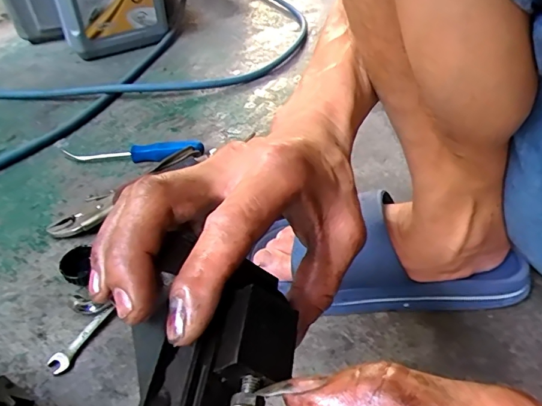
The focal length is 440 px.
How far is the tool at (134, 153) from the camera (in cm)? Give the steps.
Edges: (68, 157), (204, 146)
Actual size parallel to the image plane ~ 19.3 cm
Size in the image = sqrt((204 - 68)**2 + (157 - 146)**2) = 136 px
Distance from the camera = focal length * actual size / size in the image = 440 * 19.3 / 136 = 62.4 cm
